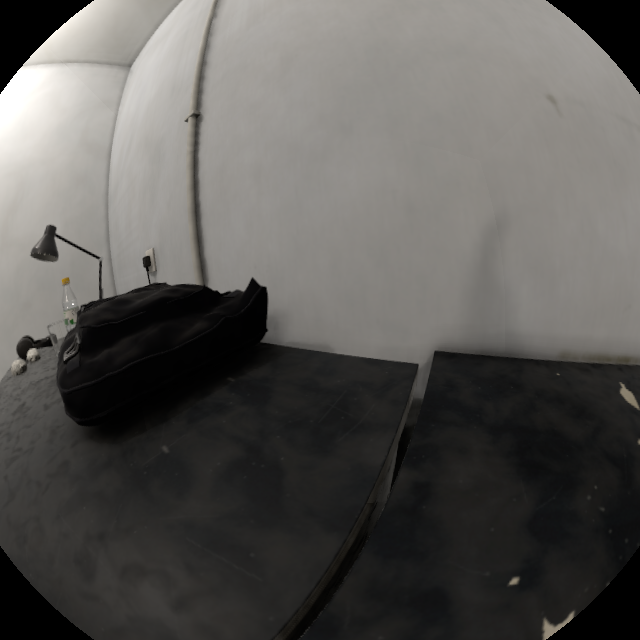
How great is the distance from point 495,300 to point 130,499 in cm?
40.6

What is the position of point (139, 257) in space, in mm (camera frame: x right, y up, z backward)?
(-741, 257, -748)

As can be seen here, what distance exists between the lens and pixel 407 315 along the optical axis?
11.90 inches

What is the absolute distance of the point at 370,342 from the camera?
343 mm

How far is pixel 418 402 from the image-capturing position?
12.91 inches

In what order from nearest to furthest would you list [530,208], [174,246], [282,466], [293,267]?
[282,466] < [530,208] < [293,267] < [174,246]

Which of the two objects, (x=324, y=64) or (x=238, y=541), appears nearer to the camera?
(x=238, y=541)

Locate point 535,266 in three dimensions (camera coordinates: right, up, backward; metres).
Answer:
(0.258, 0.064, -0.194)

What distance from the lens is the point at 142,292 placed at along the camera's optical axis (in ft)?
1.030

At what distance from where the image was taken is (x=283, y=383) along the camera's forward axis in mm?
252

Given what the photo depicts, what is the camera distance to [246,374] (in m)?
0.277

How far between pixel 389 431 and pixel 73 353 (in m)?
0.328

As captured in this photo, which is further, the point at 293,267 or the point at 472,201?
the point at 293,267

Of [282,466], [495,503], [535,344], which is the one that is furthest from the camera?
[535,344]

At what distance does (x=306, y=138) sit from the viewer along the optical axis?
29.1 cm

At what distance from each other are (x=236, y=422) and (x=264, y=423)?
0.027 metres

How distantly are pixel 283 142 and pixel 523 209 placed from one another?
36.6cm

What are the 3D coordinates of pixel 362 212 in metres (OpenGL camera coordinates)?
(0.057, 0.144, -0.291)

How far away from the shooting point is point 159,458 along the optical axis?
0.137m

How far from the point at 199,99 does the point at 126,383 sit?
691 millimetres

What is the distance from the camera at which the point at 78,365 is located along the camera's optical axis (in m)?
0.144

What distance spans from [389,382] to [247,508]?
179 mm

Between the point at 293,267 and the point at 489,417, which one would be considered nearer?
the point at 489,417
